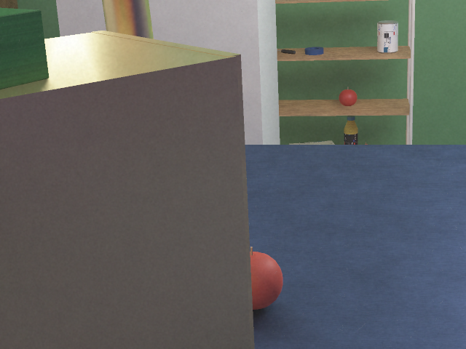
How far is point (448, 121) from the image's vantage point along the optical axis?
3298 mm

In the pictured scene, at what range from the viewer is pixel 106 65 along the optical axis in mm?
742

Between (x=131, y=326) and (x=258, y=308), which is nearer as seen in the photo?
(x=131, y=326)

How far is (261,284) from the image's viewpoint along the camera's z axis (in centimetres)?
91.0

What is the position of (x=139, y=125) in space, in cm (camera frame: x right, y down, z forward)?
(-8.2, -4.3, 70.4)

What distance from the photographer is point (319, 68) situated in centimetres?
331.5

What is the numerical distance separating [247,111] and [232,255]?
146.3cm

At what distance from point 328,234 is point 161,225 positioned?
45.5 centimetres

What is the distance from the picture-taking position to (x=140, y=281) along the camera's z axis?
742mm

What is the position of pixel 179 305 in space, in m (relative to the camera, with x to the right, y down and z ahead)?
(-0.052, 0.127, 0.777)

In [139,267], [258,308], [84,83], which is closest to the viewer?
[84,83]

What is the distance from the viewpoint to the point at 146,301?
0.75m

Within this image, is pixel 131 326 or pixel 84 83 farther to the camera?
pixel 131 326

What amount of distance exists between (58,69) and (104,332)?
24.4cm

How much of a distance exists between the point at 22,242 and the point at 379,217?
66.9cm

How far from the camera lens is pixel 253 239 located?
1144mm

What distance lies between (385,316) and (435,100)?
98.44 inches

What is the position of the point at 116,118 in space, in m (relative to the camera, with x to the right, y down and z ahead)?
(-0.100, -0.048, 0.688)

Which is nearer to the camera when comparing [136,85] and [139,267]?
[136,85]

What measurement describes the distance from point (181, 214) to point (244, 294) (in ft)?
0.41

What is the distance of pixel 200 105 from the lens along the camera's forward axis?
73.9 cm

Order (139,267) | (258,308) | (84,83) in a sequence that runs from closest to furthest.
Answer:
(84,83) → (139,267) → (258,308)

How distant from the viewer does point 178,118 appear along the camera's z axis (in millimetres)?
727
